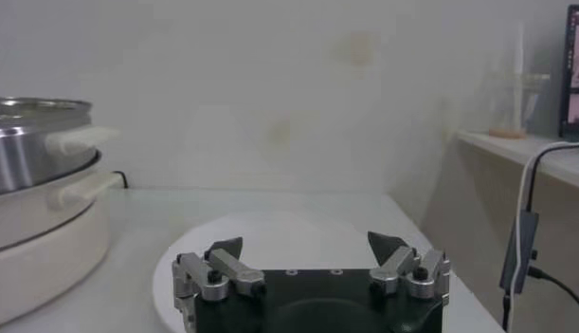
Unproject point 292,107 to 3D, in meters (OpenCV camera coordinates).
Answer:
(0.006, -0.128, 0.685)

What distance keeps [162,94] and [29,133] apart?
0.38 m

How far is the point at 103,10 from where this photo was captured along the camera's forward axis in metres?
0.64

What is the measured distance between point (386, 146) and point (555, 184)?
15.33 inches

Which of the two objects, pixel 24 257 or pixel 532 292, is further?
pixel 532 292

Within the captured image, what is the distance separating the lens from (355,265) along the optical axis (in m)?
0.45

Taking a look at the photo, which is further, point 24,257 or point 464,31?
point 464,31

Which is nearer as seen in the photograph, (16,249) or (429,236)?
(16,249)

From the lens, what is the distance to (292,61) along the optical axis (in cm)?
65.8

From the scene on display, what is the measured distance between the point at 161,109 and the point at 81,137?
343 millimetres

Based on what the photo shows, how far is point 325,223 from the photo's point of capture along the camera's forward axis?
573 millimetres

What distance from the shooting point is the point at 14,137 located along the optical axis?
0.31 meters

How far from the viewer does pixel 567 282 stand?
2.394 ft

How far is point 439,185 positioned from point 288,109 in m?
0.40

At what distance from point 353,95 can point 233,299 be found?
0.60 metres

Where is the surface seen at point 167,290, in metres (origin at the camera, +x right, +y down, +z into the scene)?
(-0.144, 0.146, 0.365)

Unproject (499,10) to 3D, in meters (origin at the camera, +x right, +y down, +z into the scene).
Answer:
(0.432, -0.319, 0.634)

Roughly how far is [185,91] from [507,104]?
68.2cm

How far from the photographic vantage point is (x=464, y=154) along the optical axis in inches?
28.21

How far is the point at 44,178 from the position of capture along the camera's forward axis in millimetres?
339

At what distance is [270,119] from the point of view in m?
0.69

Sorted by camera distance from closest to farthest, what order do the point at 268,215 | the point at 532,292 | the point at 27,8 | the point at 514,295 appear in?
the point at 514,295 → the point at 268,215 → the point at 27,8 → the point at 532,292

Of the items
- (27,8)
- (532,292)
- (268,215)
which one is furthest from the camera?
(532,292)
